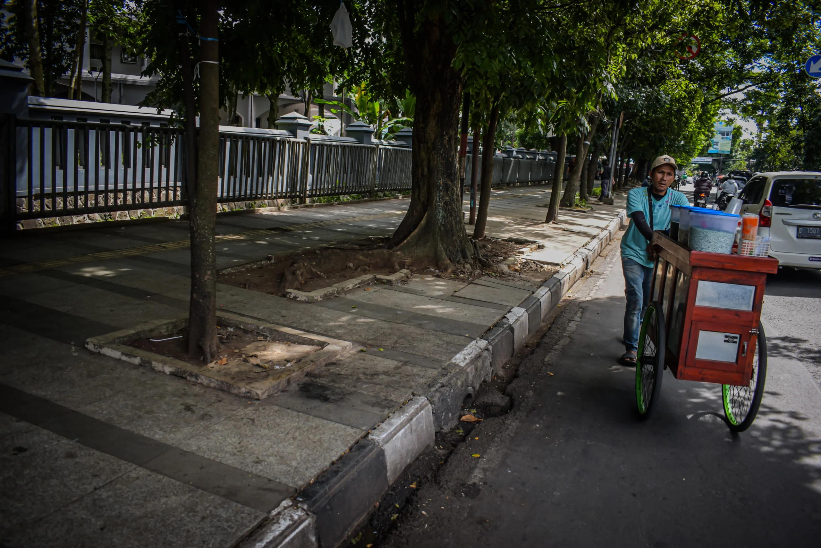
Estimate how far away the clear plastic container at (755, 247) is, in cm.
379.1
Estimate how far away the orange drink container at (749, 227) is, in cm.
376.8
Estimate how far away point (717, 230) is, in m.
3.82
